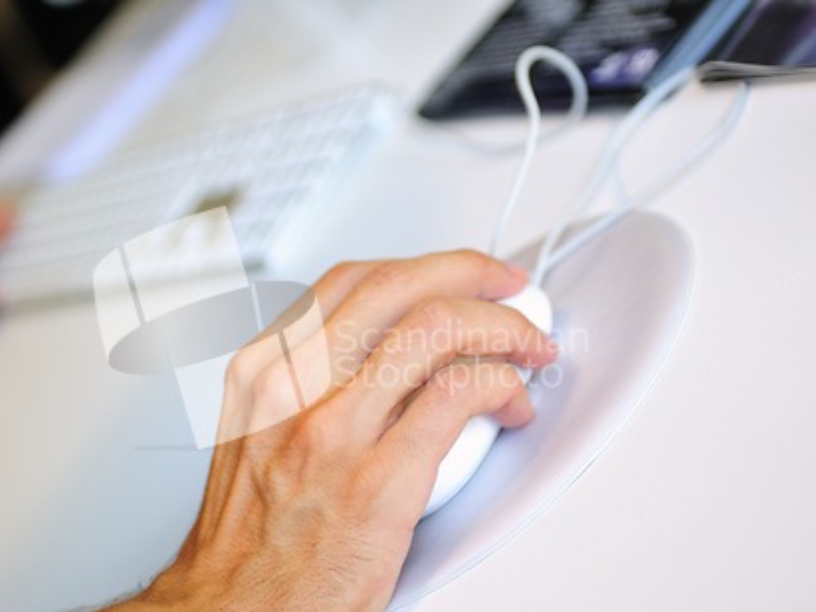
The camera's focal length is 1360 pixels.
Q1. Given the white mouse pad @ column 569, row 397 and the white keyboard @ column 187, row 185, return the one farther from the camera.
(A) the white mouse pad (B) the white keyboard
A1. B

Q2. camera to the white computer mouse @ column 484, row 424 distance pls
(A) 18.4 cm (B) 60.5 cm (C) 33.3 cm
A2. B

